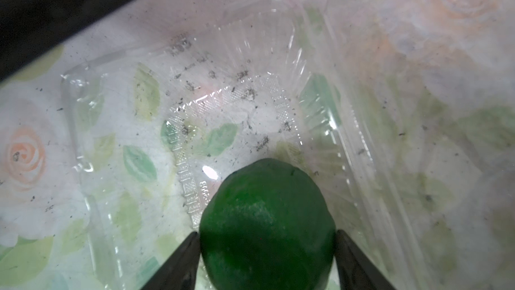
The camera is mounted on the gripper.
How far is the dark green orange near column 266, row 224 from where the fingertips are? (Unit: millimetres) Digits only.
20
